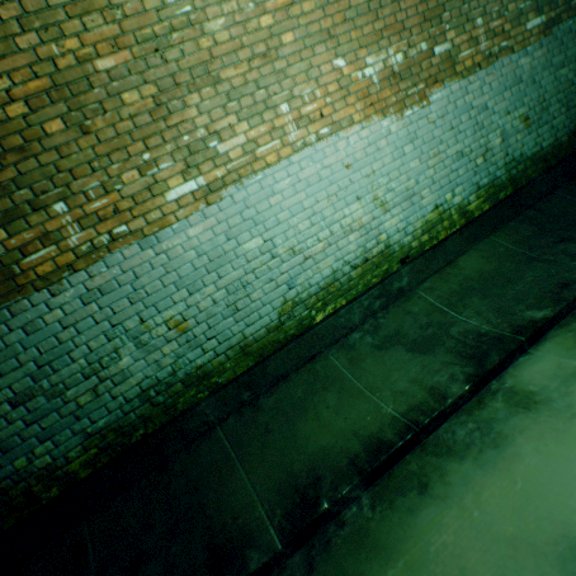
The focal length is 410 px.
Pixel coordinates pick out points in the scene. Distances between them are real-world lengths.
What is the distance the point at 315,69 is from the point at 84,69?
6.77 feet

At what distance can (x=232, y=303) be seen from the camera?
3.99m

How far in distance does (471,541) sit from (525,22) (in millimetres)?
5831

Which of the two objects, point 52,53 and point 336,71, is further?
point 336,71

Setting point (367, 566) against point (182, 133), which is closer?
point (367, 566)

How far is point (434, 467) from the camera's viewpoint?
284 centimetres

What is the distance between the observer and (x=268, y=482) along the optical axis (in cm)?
330

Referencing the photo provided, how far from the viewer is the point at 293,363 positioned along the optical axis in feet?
13.7

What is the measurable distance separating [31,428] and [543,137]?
21.8 ft

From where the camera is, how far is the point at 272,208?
13.2 ft

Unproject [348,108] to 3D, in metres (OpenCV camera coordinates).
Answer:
(0.64, -1.89, 4.17)

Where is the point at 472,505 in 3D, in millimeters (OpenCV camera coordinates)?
(1130, 1321, 2456)

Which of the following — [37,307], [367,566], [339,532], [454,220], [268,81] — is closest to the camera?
[367,566]

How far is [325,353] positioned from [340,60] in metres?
3.00

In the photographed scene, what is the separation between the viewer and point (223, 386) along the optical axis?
4007mm

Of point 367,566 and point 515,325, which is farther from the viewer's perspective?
point 515,325

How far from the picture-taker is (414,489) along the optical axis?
277cm

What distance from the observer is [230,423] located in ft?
12.6

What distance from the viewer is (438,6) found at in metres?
4.35

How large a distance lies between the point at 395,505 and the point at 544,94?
545 centimetres

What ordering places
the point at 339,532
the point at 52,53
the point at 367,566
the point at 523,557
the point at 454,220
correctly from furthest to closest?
the point at 454,220
the point at 52,53
the point at 339,532
the point at 367,566
the point at 523,557

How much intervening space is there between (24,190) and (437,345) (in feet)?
12.3

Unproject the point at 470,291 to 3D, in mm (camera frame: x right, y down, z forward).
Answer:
(1970, 31, 4257)
